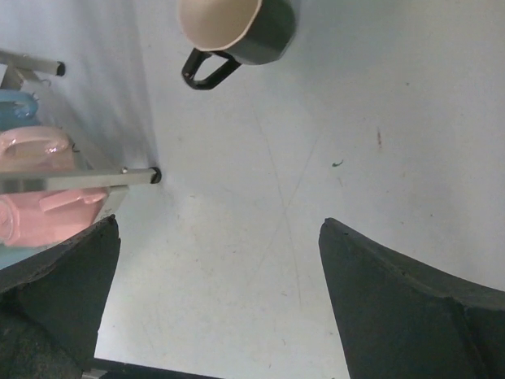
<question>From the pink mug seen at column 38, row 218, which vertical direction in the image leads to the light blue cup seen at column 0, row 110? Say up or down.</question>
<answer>up</answer>
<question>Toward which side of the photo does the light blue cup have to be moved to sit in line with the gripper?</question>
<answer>right</answer>
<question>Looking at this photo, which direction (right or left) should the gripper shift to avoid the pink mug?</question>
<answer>right</answer>
